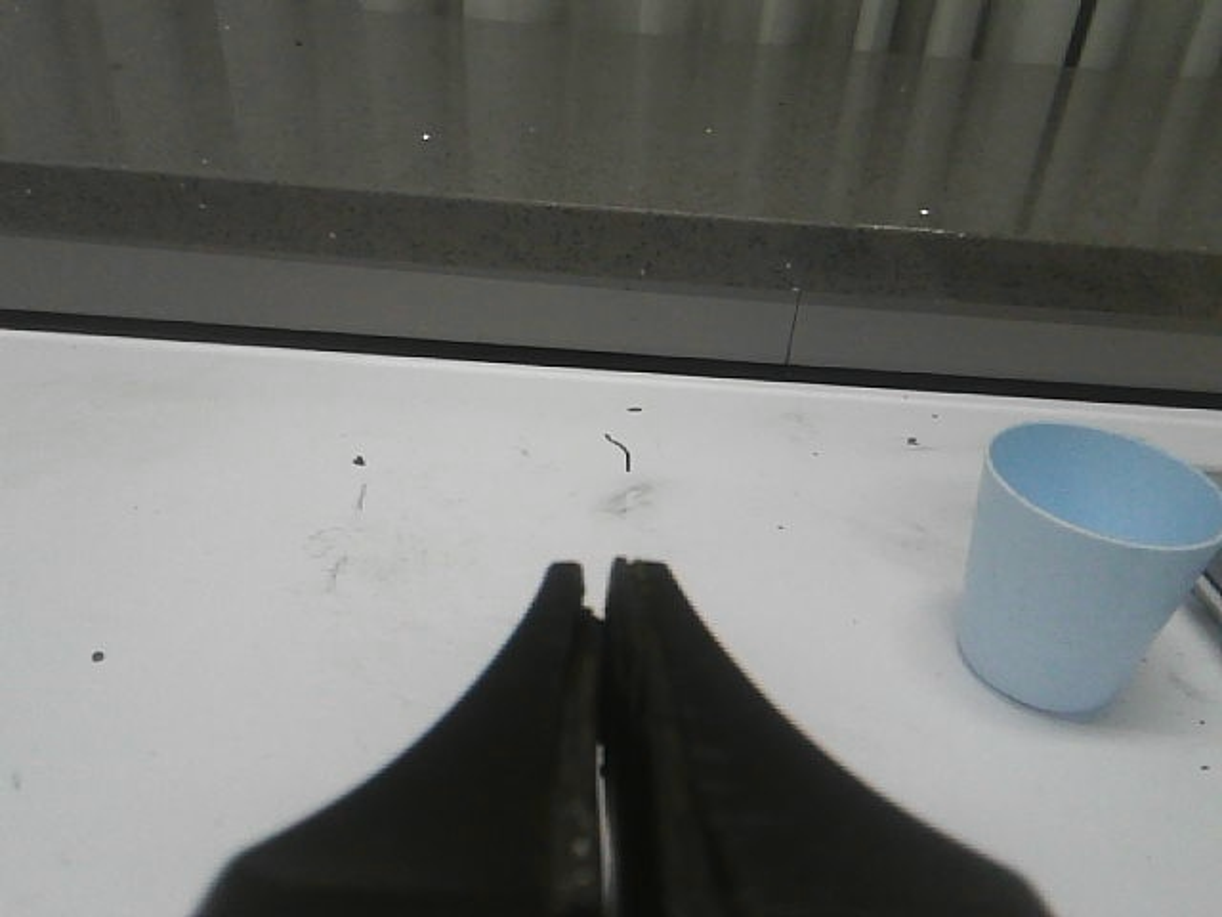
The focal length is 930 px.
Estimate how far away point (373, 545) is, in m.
0.392
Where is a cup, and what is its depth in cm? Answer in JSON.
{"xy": [1083, 566], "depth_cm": 30.0}
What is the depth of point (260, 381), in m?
0.506
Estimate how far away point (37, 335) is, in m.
0.530
